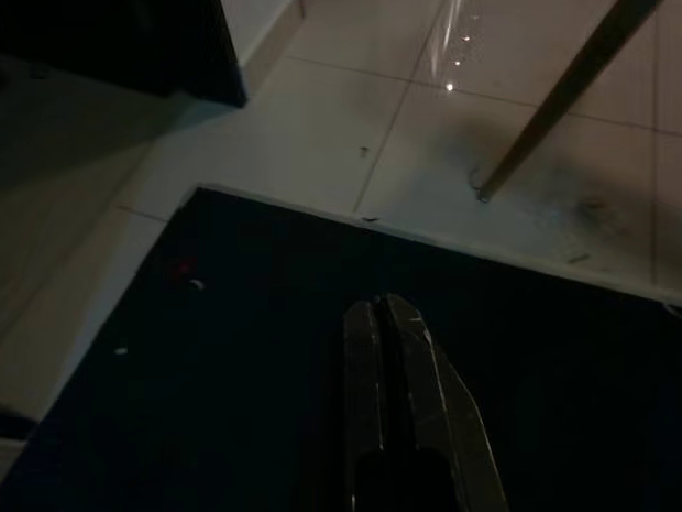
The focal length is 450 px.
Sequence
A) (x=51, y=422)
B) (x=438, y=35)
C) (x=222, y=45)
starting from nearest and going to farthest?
(x=51, y=422), (x=222, y=45), (x=438, y=35)

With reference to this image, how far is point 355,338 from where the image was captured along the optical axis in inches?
3.34

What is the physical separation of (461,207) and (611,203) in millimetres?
331

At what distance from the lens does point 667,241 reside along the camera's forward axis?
3.071 feet

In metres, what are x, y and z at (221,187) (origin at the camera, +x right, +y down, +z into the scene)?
(-0.268, -0.154, 1.031)

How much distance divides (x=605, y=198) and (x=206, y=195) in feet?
2.912

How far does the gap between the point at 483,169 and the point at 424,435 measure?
1045mm

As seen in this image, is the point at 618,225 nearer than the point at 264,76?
Yes

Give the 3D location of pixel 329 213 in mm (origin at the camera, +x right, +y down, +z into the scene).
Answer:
(-23, -93, 984)

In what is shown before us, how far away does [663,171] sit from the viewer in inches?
40.40

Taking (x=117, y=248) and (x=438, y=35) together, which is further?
(x=438, y=35)

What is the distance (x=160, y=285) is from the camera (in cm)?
91.9

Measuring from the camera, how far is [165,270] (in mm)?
935

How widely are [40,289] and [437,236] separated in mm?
826

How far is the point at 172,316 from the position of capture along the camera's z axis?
0.884m

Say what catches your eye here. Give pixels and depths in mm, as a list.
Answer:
- small red scrap (184, 267): 935 mm

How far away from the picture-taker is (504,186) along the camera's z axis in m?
1.012

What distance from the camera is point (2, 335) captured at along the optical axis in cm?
89.4
